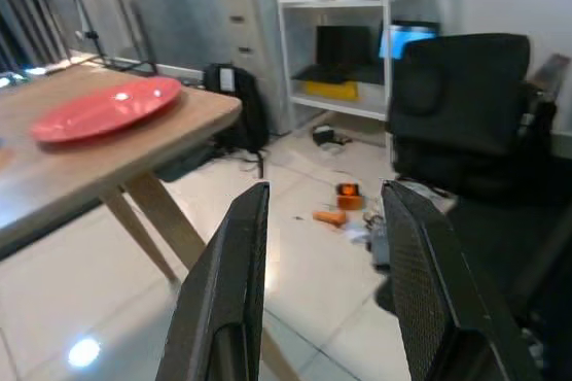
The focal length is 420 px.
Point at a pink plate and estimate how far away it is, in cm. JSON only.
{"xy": [106, 107], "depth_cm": 62.2}
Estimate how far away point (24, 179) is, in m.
0.46
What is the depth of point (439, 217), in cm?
8.6
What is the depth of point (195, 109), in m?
0.55
